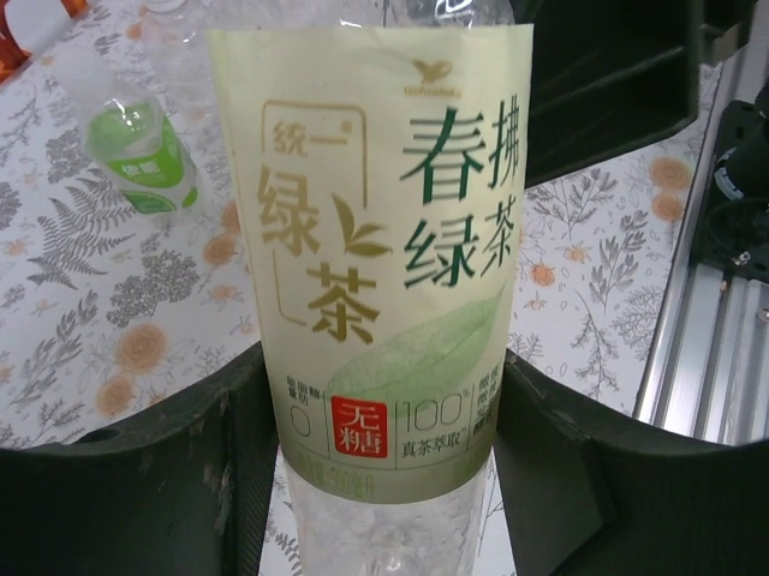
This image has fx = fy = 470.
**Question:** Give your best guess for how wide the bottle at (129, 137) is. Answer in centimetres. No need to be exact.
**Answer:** Roughly 6 centimeters

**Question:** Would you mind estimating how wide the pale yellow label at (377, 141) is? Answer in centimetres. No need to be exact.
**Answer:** Roughly 5 centimeters

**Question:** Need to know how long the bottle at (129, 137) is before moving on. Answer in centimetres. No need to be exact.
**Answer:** Roughly 15 centimeters

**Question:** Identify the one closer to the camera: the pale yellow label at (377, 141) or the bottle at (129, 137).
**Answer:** The pale yellow label

